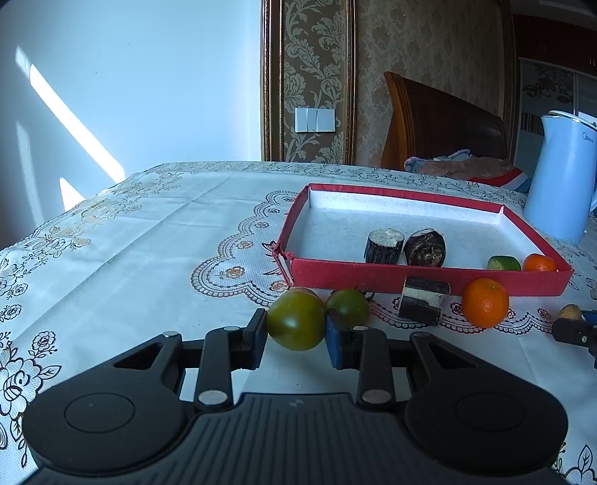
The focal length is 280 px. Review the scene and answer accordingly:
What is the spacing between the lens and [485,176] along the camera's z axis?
1.14 metres

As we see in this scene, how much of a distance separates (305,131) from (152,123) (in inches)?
20.89

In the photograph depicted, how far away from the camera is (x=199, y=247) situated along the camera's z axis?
29.3 centimetres

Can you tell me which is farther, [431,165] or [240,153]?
[431,165]

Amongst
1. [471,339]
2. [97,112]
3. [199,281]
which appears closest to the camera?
[471,339]

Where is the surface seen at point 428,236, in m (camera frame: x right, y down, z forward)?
(0.121, -0.011, 0.234)

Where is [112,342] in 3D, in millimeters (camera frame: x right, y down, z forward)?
(-136, 70, 166)

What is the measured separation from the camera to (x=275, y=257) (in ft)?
0.72

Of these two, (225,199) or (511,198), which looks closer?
(225,199)

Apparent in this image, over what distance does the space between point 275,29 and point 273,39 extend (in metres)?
0.04

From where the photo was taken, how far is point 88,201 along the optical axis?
0.45m

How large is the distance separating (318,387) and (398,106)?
1.27 metres

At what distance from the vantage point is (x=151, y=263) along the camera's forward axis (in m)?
0.26

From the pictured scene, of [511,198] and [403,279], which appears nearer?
[403,279]

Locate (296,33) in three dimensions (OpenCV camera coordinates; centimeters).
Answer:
(0.5, -74.3, 75.4)

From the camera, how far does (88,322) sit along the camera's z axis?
0.18 meters

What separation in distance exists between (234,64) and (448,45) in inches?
57.51

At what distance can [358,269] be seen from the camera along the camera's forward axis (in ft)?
0.69

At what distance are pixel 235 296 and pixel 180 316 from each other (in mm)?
49

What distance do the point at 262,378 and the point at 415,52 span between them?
1.62 metres

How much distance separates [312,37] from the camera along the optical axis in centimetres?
78.9

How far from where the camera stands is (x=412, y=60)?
1.13 meters

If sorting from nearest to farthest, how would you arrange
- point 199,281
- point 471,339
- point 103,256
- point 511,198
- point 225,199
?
point 471,339, point 199,281, point 103,256, point 225,199, point 511,198
